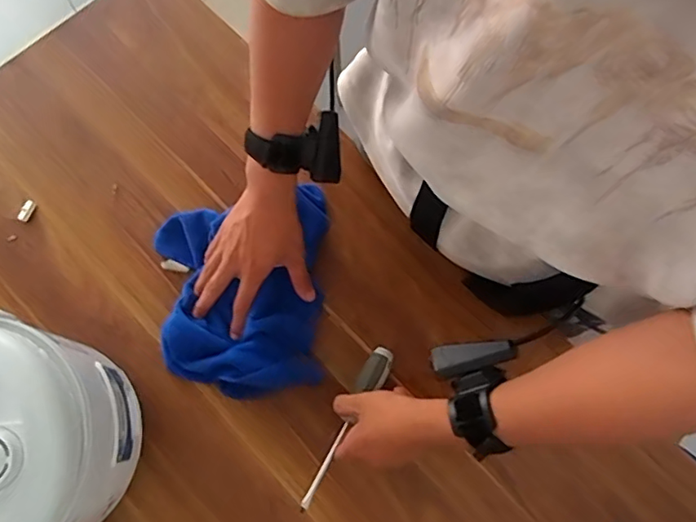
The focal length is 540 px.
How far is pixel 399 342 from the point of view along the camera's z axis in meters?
0.63

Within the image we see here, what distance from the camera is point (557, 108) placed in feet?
1.01

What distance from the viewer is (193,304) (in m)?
0.60

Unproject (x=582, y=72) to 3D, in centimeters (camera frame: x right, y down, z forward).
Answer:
(11.8, -9.5, 28.1)

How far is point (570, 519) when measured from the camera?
606 mm

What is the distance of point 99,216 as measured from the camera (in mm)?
647

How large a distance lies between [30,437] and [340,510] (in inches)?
13.70

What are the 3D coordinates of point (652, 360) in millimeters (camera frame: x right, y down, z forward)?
(193, 63, 357)

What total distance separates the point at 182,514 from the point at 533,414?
380 mm

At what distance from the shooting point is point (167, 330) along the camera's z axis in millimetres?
593

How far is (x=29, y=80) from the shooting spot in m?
0.72

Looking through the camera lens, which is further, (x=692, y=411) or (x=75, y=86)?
(x=75, y=86)

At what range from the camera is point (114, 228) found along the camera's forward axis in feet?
2.13

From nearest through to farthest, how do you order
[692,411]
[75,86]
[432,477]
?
[692,411]
[432,477]
[75,86]

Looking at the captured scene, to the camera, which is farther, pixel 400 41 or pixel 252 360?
pixel 252 360

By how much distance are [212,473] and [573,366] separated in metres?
0.39

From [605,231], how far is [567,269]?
0.05 metres

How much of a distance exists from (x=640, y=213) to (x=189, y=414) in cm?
47.5

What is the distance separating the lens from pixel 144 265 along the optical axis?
650 millimetres

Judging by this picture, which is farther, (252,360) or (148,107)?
(148,107)

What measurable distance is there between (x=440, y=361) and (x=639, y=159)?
9.48 inches

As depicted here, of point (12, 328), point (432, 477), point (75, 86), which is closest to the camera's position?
point (12, 328)

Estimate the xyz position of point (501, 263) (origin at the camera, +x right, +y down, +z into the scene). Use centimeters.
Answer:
(14.6, 0.2, 52.7)
